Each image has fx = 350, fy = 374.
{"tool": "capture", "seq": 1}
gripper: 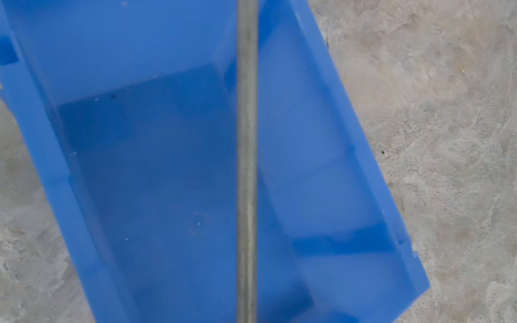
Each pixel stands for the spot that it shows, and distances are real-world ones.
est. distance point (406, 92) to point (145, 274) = 0.302 meters
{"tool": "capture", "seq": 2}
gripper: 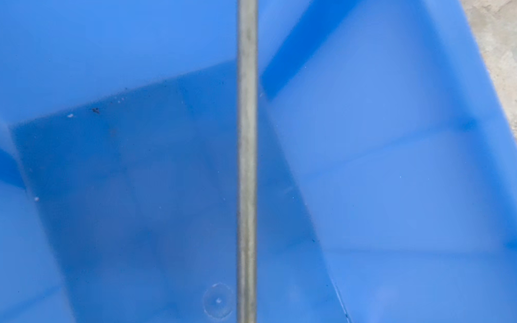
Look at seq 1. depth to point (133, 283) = 0.230 meters
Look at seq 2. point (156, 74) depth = 0.173 meters
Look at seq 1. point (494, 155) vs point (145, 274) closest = point (145, 274)
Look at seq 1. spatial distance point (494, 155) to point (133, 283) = 0.395 meters
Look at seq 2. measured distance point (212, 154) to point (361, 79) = 0.088 meters
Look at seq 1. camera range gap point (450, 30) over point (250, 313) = 0.328 meters
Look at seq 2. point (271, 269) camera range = 0.182 meters
